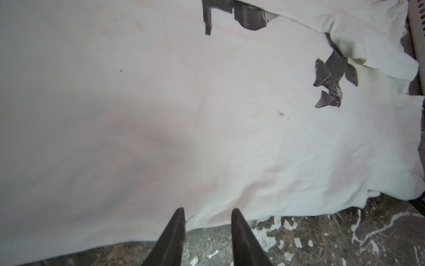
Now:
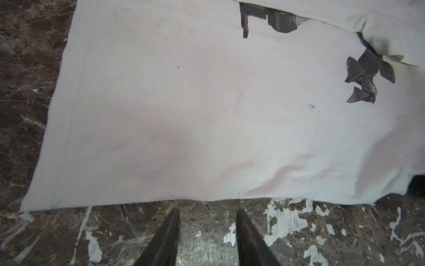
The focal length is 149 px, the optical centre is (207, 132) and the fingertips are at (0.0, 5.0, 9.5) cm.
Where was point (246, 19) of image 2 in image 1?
[208, 11]
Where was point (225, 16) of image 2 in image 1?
[184, 7]
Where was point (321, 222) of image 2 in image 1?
[289, 237]
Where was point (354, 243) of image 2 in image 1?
[320, 252]
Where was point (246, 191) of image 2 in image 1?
[209, 218]
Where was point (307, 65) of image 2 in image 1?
[276, 67]
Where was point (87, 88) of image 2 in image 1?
out of view
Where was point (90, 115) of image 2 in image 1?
out of view
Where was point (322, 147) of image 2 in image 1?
[291, 158]
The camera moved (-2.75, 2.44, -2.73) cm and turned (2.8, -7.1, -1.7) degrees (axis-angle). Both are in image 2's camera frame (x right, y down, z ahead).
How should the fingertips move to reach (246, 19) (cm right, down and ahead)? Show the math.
In image 1: (208, 11)
Lens distortion: small
Corrected for the turn = (208, 11) rotated by (-2.8, 7.1, 1.7) degrees = (230, 22)
Parallax in x = 230 - 246 = -16 px
Pixels from centre = 230 - 207 = 23 px
Depth = (focal length * move right - pixels from centre * move ahead) / parallax = (149 * (-2.75) - 23 * (-2.73)) / (-16) = (-409.75 - (-62.79)) / (-16) = -346.96 / (-16) = 21.7 cm
Right of the camera ~ 5.6 cm
Down from the camera ~ -15.5 cm
Offset = (right, down, depth) - fingertips = (5.6, -15.5, 21.7) - (0.0, 5.0, 9.5) = (5.6, -20.5, 12.2) cm
Would closing now pinch that exact spot? no
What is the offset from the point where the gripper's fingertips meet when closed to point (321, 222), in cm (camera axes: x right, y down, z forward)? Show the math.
In image 1: (289, 237)
Lens distortion: small
Corrected for the turn = (289, 237) rotated by (-2.8, 7.1, 1.7) degrees = (315, 261)
Parallax in y = 261 - 222 = 39 px
Pixels from centre = 261 - 132 = 129 px
Depth = (focal length * move down - pixels from centre * move ahead) / parallax = (149 * 2.44 - 129 * (-2.73)) / 39 = (363.56 - (-352.17)) / 39 = 715.73 / 39 = 18.4 cm
Right of the camera ~ 14.2 cm
Down from the camera ~ 10.4 cm
Offset = (right, down, depth) - fingertips = (14.2, 10.4, 18.4) - (0.0, 5.0, 9.5) = (14.2, 5.4, 8.9) cm
Would closing now pinch that exact spot? no
